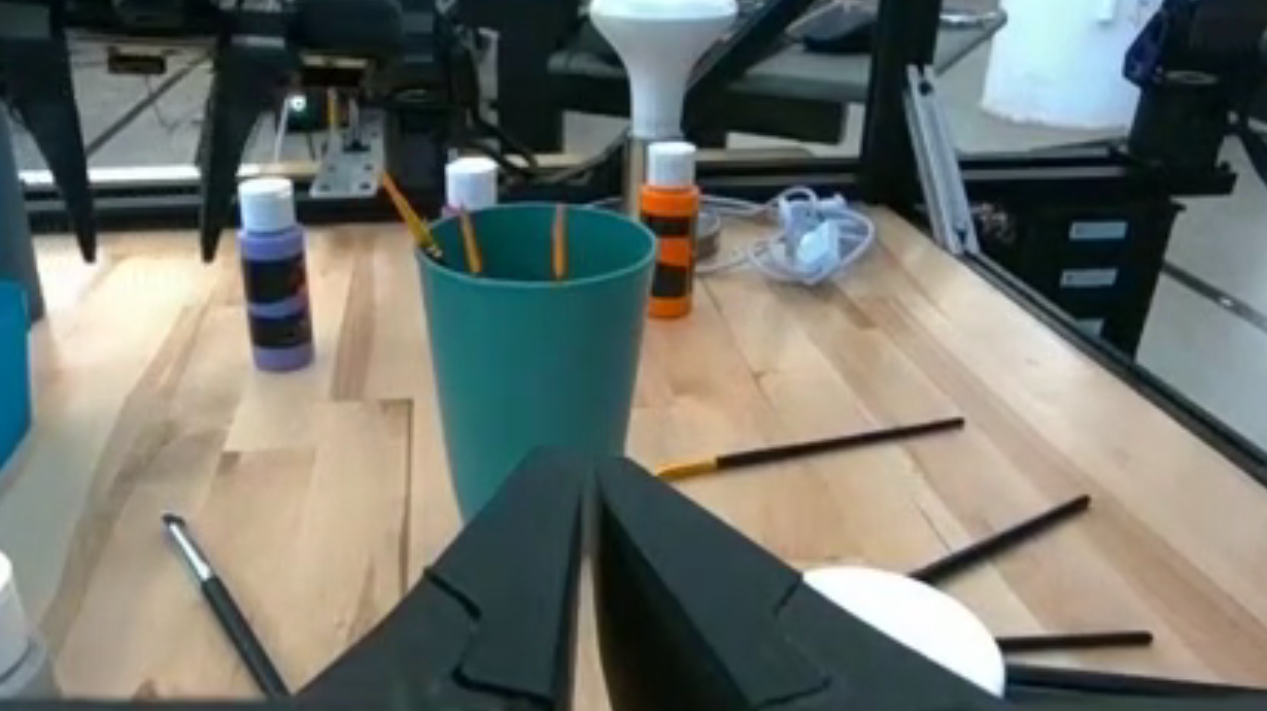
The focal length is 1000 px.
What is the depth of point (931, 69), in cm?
76.6
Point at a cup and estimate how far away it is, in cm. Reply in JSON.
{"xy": [533, 338], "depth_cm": 33.8}
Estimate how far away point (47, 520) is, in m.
0.422
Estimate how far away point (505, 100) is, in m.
1.068
